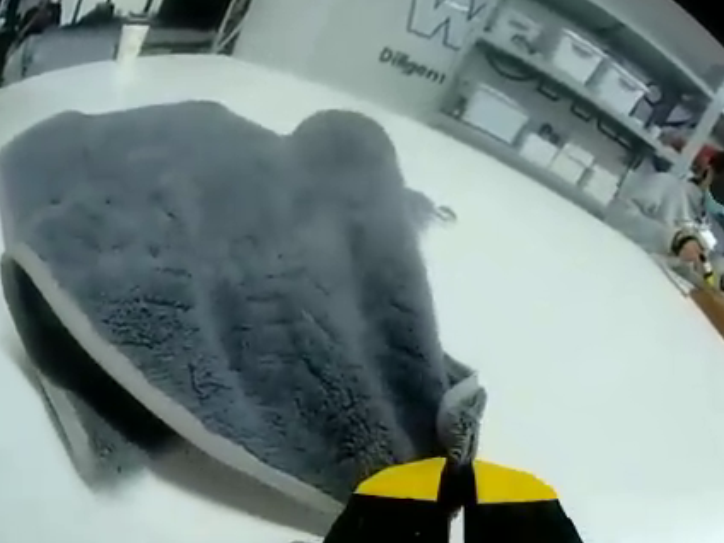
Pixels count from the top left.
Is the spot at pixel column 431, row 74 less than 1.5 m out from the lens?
nope
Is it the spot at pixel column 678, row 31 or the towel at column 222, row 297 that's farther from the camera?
the spot at pixel column 678, row 31
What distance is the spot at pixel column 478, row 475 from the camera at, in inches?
It's roughly 3.4 in from the lens.
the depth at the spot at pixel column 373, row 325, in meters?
It's roughly 0.165 m from the lens.
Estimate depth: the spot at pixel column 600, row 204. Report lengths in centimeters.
The depth is 200.2 cm.
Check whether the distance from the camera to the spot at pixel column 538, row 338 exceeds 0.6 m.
nope
